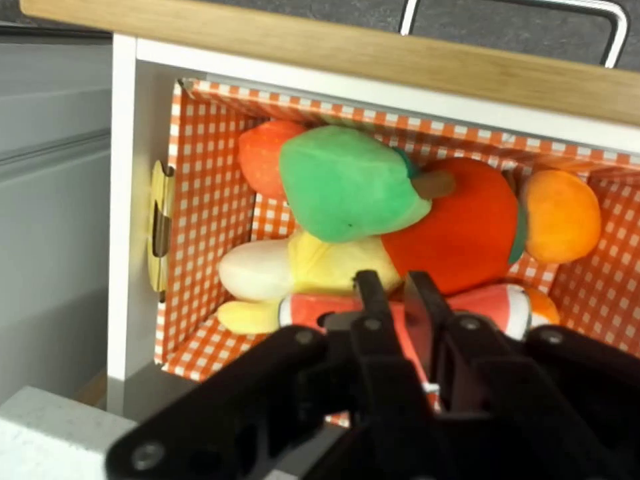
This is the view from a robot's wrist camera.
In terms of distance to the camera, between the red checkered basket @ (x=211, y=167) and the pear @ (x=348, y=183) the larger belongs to the red checkered basket.
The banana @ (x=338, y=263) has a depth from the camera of 296 mm.
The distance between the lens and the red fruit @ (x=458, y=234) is 270 mm.
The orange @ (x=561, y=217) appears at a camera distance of 282 mm.
